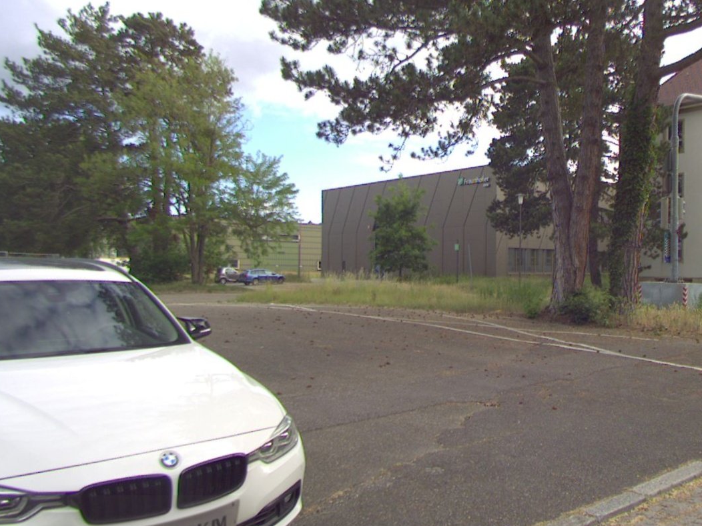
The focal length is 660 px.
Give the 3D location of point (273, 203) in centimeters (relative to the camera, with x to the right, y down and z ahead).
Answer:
(-455, -350, 4110)

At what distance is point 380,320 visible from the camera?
593 inches

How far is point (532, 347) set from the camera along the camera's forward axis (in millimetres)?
11084

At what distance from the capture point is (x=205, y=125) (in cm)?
3923

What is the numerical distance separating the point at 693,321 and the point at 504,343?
5.12 meters

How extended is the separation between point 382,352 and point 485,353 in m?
1.67

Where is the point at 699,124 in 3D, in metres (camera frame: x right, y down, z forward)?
(22.39, -8.57, 40.31)

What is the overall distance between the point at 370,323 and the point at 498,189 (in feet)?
141

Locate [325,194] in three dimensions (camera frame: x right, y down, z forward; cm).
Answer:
(-261, -756, 7649)

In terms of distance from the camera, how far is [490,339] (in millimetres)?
11923

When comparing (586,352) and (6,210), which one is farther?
(6,210)

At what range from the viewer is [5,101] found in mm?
45924

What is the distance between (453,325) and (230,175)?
3035 cm

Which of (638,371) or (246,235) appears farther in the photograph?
(246,235)

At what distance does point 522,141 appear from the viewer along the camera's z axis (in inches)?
1651

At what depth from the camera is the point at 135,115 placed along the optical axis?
130 feet

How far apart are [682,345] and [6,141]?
4186 cm

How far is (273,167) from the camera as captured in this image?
42248mm

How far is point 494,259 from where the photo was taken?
180ft

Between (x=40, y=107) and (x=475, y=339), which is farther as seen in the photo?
(x=40, y=107)

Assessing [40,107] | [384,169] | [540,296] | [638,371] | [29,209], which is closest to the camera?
[638,371]

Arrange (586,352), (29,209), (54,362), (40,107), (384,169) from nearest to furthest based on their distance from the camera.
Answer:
(54,362) → (586,352) → (384,169) → (29,209) → (40,107)

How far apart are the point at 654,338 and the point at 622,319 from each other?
243cm
